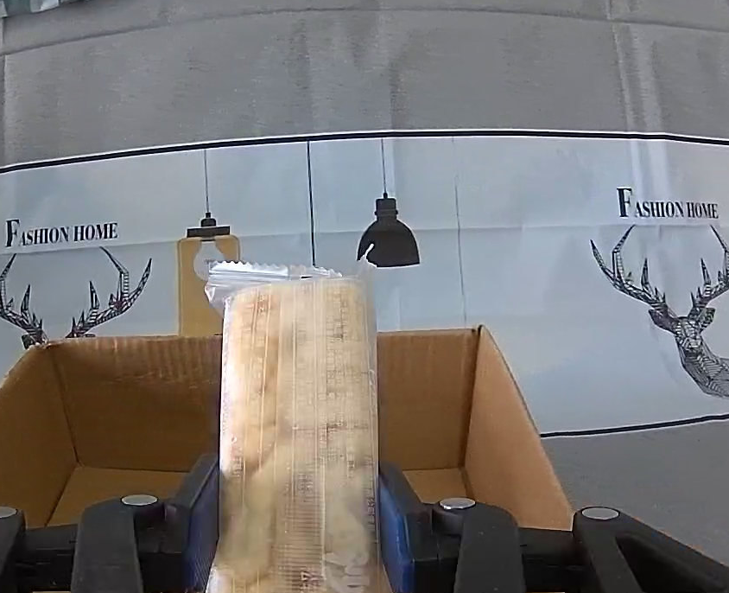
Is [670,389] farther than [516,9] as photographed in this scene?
No

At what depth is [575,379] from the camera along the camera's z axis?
57.1 centimetres

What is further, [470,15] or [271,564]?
[470,15]

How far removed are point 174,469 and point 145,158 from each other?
324 millimetres

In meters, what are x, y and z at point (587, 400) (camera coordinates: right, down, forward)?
(0.198, 0.089, 0.542)

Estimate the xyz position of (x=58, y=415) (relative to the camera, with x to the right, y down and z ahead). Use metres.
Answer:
(-0.203, 0.079, 0.391)

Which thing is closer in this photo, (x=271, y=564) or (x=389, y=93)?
(x=271, y=564)

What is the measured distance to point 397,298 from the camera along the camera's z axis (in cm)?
60.8

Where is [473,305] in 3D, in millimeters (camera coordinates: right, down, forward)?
(104, 8, 610)

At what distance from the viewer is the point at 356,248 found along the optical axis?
60.8 centimetres

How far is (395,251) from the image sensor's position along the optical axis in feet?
1.998

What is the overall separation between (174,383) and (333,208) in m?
0.273

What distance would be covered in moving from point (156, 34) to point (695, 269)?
600 millimetres

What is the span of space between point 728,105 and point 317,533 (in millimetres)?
703

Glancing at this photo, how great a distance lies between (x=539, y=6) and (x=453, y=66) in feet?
0.394

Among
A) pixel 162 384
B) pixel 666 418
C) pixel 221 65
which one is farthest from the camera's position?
pixel 221 65

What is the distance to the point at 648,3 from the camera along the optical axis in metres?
0.606

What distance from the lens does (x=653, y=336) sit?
597mm

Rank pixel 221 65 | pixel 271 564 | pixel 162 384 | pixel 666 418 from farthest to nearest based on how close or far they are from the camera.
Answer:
pixel 221 65 > pixel 666 418 > pixel 162 384 > pixel 271 564

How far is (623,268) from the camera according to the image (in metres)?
0.615

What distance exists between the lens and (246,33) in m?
0.588

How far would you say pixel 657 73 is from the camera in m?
0.614

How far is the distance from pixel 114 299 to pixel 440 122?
1.187 ft
